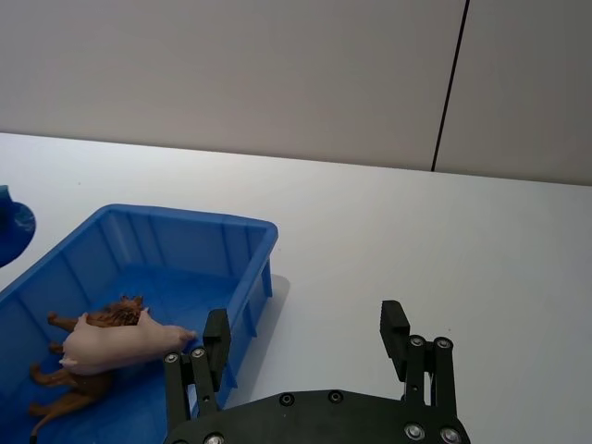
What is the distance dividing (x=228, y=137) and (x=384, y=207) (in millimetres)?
277

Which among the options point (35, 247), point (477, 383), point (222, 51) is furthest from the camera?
point (222, 51)

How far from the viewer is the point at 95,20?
51.0 cm

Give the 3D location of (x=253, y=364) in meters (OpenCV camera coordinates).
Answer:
(-0.033, 0.114, 0.290)

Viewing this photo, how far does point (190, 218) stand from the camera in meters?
0.331

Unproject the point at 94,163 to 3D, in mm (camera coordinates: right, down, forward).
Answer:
(-310, -92, 561)

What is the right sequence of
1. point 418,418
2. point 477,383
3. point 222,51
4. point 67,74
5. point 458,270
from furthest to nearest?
point 67,74 → point 222,51 → point 458,270 → point 477,383 → point 418,418

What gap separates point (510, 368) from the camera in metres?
0.282

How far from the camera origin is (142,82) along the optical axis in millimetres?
553

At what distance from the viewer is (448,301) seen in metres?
0.337

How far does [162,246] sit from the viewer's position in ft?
1.169

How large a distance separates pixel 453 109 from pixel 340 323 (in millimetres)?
330

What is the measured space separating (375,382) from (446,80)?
37.5cm

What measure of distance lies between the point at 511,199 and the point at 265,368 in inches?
14.43

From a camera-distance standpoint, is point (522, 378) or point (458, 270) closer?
point (522, 378)

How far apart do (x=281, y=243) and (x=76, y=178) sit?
0.341m

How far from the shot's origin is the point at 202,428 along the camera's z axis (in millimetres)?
103

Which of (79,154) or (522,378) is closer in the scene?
(522,378)

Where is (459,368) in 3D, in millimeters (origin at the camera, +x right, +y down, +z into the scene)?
(129, 114, 283)

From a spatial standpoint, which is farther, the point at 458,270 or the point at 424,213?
the point at 424,213

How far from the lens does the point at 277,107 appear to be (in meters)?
0.532

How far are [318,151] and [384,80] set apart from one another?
139 millimetres

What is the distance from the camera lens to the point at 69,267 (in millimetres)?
306
